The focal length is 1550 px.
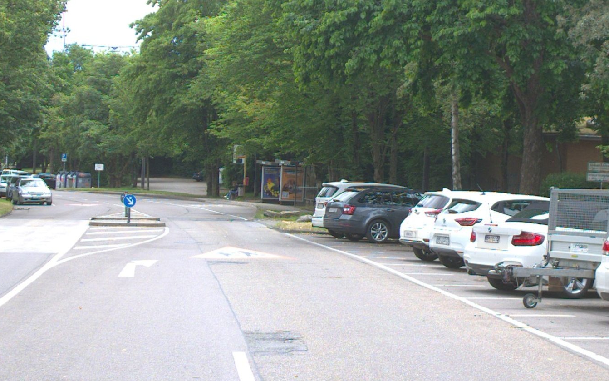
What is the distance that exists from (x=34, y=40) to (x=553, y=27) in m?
30.0

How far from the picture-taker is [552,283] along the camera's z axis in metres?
20.0

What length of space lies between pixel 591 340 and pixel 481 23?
21.0 m

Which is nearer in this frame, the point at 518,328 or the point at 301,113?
the point at 518,328

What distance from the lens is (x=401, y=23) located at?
37197 mm

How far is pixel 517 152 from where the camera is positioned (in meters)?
68.2

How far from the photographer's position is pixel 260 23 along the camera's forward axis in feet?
205

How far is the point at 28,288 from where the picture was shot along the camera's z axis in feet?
69.8

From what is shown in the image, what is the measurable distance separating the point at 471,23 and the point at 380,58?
2.44 meters

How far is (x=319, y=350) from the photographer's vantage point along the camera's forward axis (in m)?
14.3

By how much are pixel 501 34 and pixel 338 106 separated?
61.0 ft

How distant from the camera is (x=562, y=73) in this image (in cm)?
3859

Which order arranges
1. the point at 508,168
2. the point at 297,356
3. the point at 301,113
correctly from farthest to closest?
the point at 508,168, the point at 301,113, the point at 297,356

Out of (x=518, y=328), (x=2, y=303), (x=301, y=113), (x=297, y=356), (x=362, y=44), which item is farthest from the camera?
(x=301, y=113)

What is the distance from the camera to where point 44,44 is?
60.2 metres

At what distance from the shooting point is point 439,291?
74.4 ft

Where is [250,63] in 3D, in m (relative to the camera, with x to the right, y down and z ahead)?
(-2.24, -5.27, 64.89)

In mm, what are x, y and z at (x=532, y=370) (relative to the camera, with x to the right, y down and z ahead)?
(1946, 1527, 13285)

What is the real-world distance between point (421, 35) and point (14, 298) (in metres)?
23.2

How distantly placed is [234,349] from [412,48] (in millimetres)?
23585

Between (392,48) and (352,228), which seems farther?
(352,228)

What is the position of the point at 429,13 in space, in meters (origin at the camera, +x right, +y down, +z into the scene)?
(2.99, -4.17, 37.15)

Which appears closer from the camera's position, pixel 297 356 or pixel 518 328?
pixel 297 356
